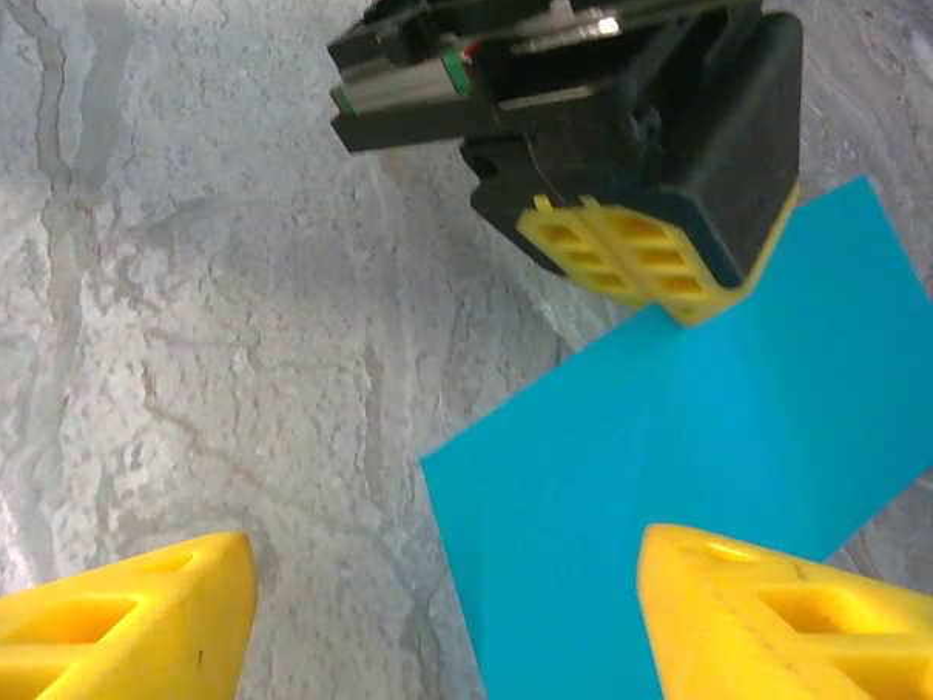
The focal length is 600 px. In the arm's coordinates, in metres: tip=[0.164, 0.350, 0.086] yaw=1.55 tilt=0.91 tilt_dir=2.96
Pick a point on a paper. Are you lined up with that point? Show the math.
Paper: at (767, 426)
Going straight down, the gripper lands at: (394, 584)
Offset right in the image ≈ 0.104 m
Offset up in the image ≈ 0.040 m
Image right, in the arm's axes = (cos(yaw), sin(yaw)) = (cos(1.55), sin(1.55)) = (0.021, 1.000)
Image up, in the arm's axes = (-sin(yaw), cos(yaw)) = (-1.000, 0.021)
Move = offset right * image right + offset up * image up = 0.104 * (0.021, 1.000) + 0.040 * (-1.000, 0.021) = (-0.038, 0.105) m
Target = tip + move = (0.164, 0.350) + (-0.038, 0.105) = (0.126, 0.455) m
Length of the move = sqrt((-0.038)^2 + 0.105^2) = 0.112 m
Lined up (within 0.02 m)? 0.112 >= 0.02, so no
